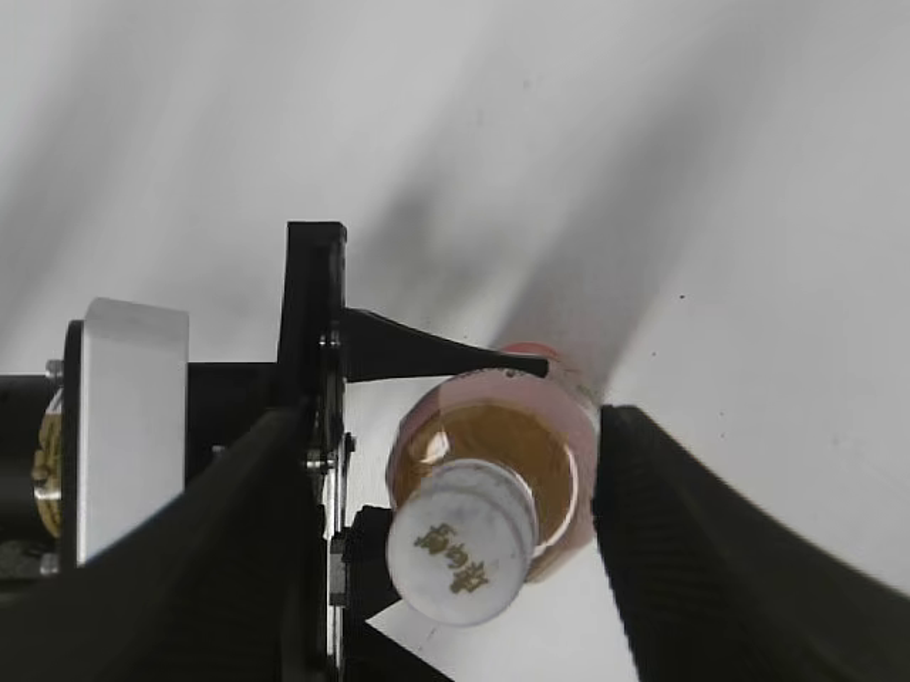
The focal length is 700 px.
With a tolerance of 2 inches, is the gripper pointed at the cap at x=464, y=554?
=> yes
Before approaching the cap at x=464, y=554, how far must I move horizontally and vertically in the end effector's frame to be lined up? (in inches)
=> right by 0.1, then down by 1.4
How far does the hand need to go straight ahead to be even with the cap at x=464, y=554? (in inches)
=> 0.6
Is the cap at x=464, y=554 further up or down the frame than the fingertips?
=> down
